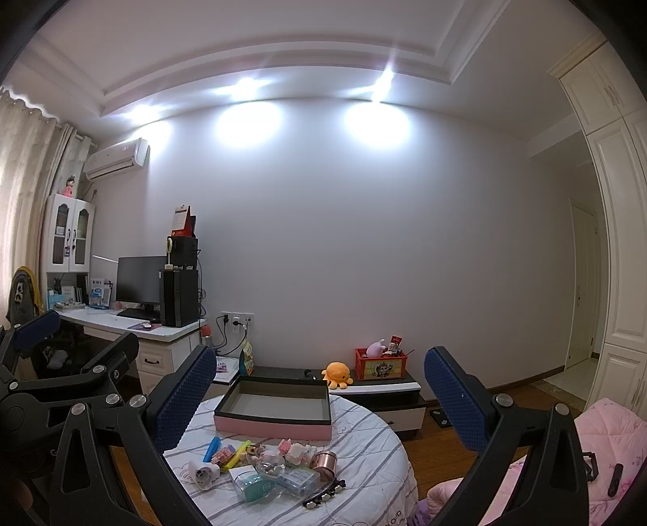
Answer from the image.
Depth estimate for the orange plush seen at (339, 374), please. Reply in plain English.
The orange plush seen at (339, 374) has a depth from the camera of 1.403 m.

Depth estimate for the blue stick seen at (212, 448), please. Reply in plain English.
The blue stick seen at (212, 448) has a depth from the camera of 0.386 m.

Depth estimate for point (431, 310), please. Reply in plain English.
Point (431, 310) has a depth from the camera of 1.712 m.

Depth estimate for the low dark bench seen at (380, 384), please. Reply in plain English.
The low dark bench seen at (380, 384) has a depth from the camera of 1.415 m.

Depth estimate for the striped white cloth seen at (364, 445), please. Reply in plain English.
The striped white cloth seen at (364, 445) has a depth from the camera of 0.455 m.

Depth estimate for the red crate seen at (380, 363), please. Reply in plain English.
The red crate seen at (380, 363) has a depth from the camera of 1.490 m.

